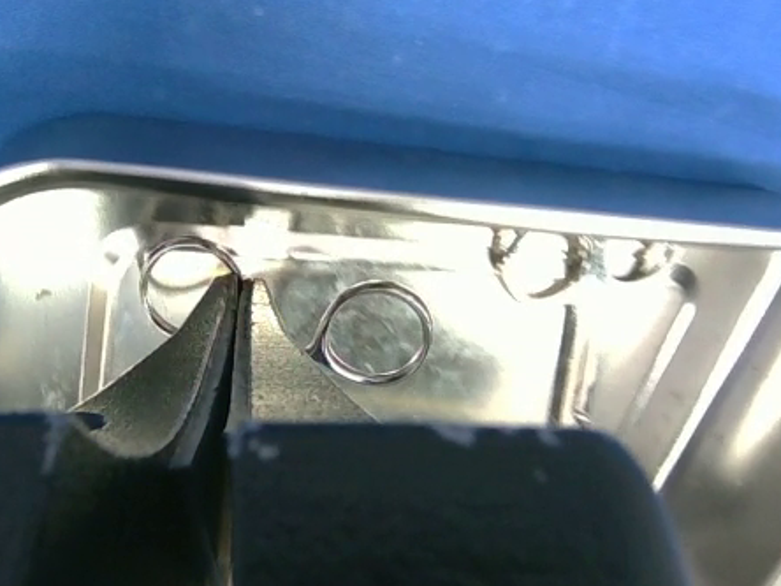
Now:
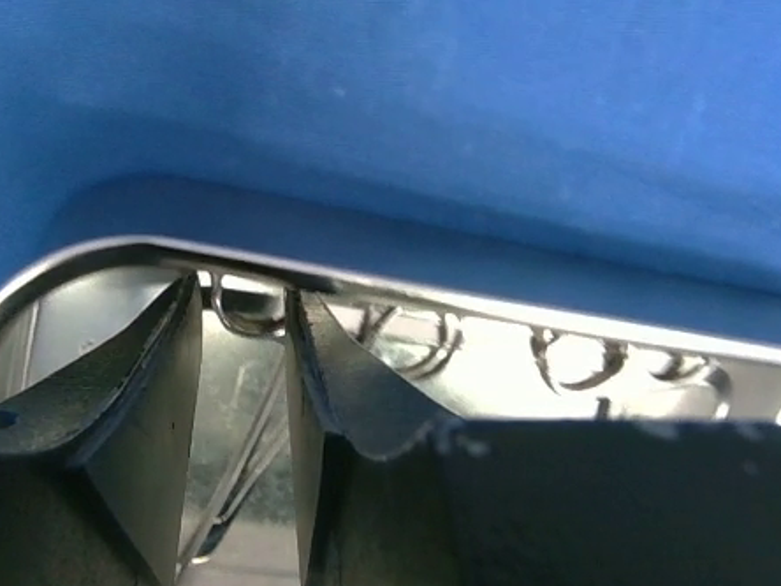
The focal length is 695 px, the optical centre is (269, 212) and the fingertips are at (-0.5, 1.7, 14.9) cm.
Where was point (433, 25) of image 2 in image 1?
out of view
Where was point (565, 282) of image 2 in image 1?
[514, 186]
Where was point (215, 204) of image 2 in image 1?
[145, 136]
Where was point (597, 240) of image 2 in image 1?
[543, 143]
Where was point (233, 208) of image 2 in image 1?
[164, 136]
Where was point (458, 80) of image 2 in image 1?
out of view
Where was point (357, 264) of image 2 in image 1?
[290, 177]
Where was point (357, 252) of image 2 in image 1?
[290, 167]
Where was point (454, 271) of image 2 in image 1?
[391, 182]
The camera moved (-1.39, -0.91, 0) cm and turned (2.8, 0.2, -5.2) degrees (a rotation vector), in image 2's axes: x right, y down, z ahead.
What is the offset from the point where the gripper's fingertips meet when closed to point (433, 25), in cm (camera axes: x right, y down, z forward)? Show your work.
Match in image 1: out of view, so can't triangulate
Estimated depth ≈ 13.9 cm
Right of the camera = (x - centre x) * depth / focal length = (433 - 269) * 13.9 / 695 = 3.3 cm
Down from the camera = (y - centre y) * depth / focal length = (25 - 212) * 13.9 / 695 = -3.7 cm
Offset = (right, down, depth) - fingertips = (3.3, -3.7, 13.9) - (-0.5, 1.7, 14.9) = (3.8, -5.4, -1.0) cm
Would closing now pinch that exact spot? no
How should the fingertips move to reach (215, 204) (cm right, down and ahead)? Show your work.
Match in image 1: (145, 136)
Lens distortion: small
With the camera's turn undone = (145, 136) rotated by (-2.8, -0.2, 5.2) degrees = (149, 159)
Parallax in x = 149 - 215 = -66 px
Pixels from centre = 149 - 269 = -120 px
Depth = (focal length * move right - pixels from centre * move ahead) / parallax = (695 * (-1.39) - (-120) * 0) / (-66) = (-966.05 - 0) / (-66) = -966.05 / (-66) = 14.6 cm
Right of the camera = (x - centre x) * depth / focal length = (215 - 269) * 14.6 / 695 = -1.1 cm
Down from the camera = (y - centre y) * depth / focal length = (204 - 212) * 14.6 / 695 = -0.2 cm
Offset = (right, down, depth) - fingertips = (-1.1, -0.2, 14.6) - (-0.5, 1.7, 14.9) = (-0.6, -1.9, -0.3) cm
Would closing now pinch that exact spot? maybe
